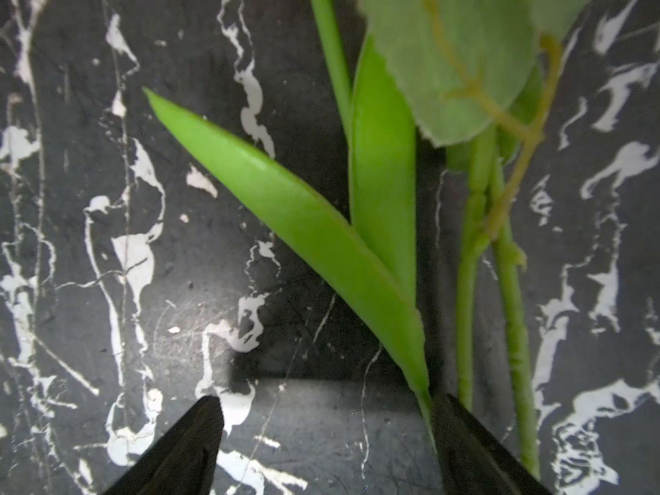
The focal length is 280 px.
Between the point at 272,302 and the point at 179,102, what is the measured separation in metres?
0.07

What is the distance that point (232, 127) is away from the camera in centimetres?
8.6

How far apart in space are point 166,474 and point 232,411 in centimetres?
3.8

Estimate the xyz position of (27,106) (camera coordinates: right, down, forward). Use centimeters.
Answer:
(-9.5, -4.1, 8.7)

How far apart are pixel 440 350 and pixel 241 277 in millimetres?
74

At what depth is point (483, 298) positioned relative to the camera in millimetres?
94

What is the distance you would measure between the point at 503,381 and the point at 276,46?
129mm

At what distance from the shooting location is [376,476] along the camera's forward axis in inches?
4.34

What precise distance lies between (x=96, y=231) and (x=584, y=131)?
0.16m

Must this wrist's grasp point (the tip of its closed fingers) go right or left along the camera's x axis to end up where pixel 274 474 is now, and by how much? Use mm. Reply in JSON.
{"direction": "left", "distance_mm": 27}

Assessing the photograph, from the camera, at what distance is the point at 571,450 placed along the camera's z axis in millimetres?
105

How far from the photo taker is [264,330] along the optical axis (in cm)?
9.9

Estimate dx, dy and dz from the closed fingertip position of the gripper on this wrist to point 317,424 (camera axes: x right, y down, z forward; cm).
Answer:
(-0.9, 1.2, 1.3)

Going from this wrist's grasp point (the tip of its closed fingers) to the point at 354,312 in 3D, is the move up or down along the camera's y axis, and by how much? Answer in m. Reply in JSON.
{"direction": "up", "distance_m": 0.031}

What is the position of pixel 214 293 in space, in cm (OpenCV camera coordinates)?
(-4.1, 1.5, 9.7)

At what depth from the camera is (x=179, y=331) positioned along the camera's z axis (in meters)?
0.10

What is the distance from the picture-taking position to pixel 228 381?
10.4 centimetres

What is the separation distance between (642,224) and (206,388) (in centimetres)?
15.7

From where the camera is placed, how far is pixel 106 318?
0.329 ft

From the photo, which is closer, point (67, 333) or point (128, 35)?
point (128, 35)

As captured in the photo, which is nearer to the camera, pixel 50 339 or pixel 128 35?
pixel 128 35

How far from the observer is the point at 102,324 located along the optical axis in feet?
0.33

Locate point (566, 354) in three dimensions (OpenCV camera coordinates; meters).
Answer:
(0.083, 0.035, 0.098)

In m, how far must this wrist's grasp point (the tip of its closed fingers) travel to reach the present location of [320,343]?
0.02
